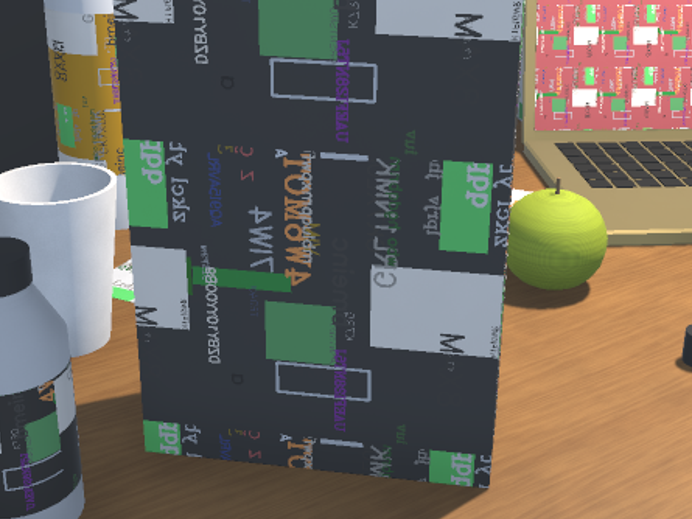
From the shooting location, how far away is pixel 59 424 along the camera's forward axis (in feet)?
1.396

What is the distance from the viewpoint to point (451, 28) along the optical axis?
391mm

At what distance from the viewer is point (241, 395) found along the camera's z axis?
1.549 ft

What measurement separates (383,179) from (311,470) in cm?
14.4

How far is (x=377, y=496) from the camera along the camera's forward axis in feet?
1.522

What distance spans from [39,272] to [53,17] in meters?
0.221

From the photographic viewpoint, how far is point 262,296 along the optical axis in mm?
450

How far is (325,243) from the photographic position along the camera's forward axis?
1.427 feet

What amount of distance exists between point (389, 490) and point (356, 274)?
0.101 m

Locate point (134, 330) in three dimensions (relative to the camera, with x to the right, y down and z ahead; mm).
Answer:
(-119, 40, 604)

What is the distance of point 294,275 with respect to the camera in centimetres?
44.4

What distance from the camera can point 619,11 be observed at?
0.884 m

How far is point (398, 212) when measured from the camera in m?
0.424

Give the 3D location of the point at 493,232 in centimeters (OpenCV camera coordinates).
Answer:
(5.9, -1.1, 42.0)

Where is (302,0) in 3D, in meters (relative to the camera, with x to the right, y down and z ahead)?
(-0.016, -0.098, 0.397)
